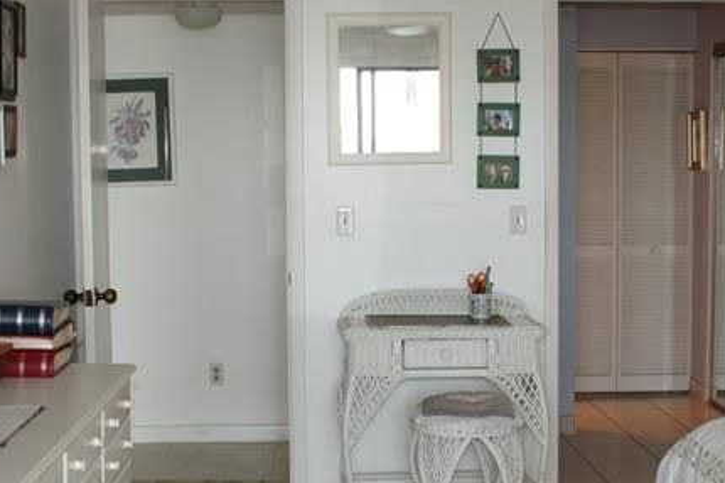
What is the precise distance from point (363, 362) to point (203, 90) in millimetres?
2107

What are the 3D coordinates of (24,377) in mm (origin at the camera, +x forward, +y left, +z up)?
(3410, 817, -329)

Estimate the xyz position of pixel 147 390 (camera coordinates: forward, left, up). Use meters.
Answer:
(6.77, 1.03, -0.72)

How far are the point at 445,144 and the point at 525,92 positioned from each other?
370 millimetres

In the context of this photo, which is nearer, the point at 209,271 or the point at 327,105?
the point at 327,105

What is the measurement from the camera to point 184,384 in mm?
6759

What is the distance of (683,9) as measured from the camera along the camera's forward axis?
790 cm

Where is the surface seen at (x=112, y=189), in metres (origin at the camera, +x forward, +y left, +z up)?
(6.66, 1.17, 0.24)

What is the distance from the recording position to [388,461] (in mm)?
5641

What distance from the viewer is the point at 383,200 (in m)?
5.55

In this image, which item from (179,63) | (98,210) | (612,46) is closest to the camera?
(98,210)

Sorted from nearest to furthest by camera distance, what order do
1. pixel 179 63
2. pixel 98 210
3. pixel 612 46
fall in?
pixel 98 210 < pixel 179 63 < pixel 612 46

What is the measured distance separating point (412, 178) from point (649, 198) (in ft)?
9.25

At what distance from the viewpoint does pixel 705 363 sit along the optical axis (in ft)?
25.4

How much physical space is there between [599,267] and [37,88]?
4124 mm

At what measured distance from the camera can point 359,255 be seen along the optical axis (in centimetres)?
555

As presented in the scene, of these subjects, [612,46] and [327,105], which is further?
[612,46]

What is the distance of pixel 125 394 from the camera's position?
11.7 ft

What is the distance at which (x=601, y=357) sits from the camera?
26.4 ft

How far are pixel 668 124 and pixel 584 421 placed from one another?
1.81m

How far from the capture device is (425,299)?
552 cm

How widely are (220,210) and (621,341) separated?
2.63m

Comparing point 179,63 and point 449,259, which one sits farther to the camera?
point 179,63
